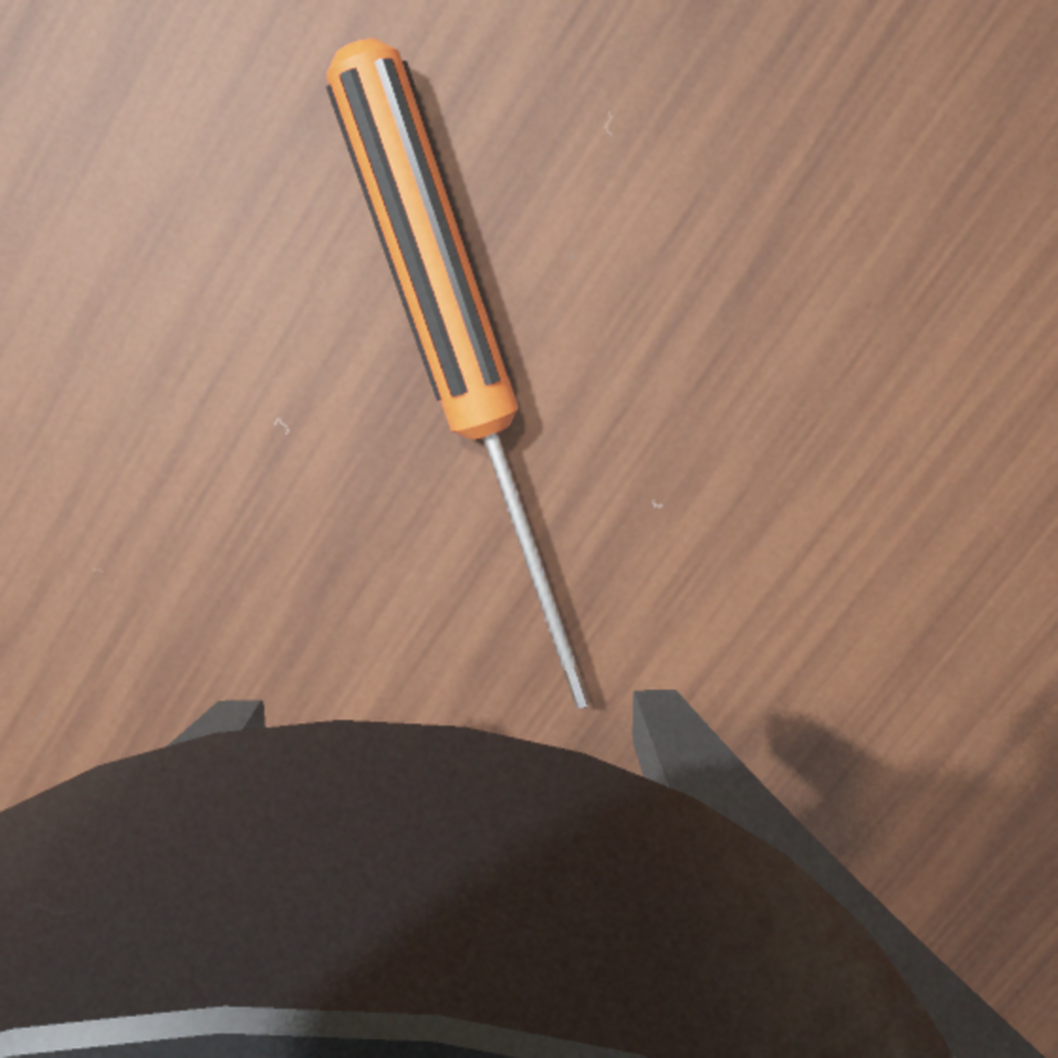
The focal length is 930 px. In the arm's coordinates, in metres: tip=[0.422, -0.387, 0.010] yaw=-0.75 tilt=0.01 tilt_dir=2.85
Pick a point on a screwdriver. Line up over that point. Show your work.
Screwdriver: pixel (435, 276)
Going straight down, the gripper lands at: (468, 597)
Gap right in the image: about -0.004 m
Gap up in the image: about 0.072 m
Image right, in the arm's axes = (cos(yaw), sin(yaw)) = (cos(-0.75), sin(-0.75)) = (0.732, -0.682)
Image up, in the arm's axes = (-sin(yaw), cos(yaw)) = (0.682, 0.732)
Move = gap right * image right + gap up * image up = -0.004 * (0.732, -0.682) + 0.072 * (0.682, 0.732) = (0.046, 0.055) m
Goal = tip + move = (0.422, -0.387) + (0.046, 0.055) = (0.468, -0.332) m
Length of the move = sqrt(0.046^2 + 0.055^2) = 0.072 m
Already lined up (within 0.02 m)? 0.072 >= 0.02, so no
